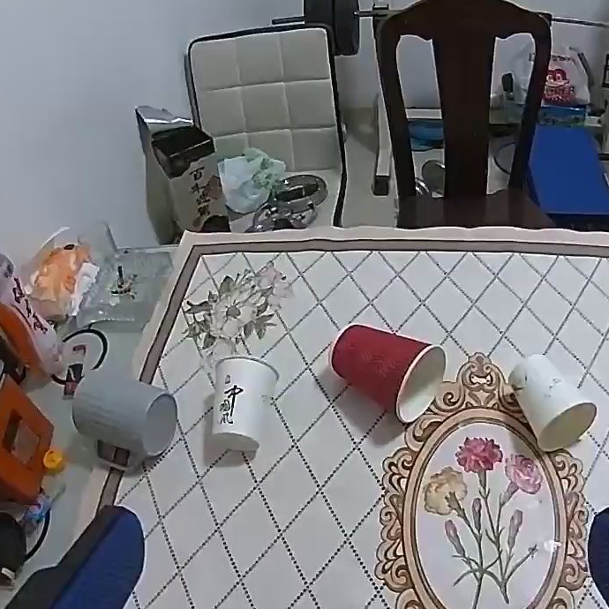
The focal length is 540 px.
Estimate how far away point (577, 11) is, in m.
1.92
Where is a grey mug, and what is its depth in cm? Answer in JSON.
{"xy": [124, 416], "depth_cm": 55.1}
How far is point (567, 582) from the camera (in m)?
0.47
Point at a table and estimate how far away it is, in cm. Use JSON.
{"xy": [270, 590], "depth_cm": 49.4}
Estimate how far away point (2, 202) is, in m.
0.71
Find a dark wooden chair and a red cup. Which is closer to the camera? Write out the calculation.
Dark wooden chair: pixel (469, 105), depth: about 124.2 cm
Red cup: pixel (385, 370), depth: about 56.8 cm
Comparison: 56.8 < 124.2
Closer: red cup
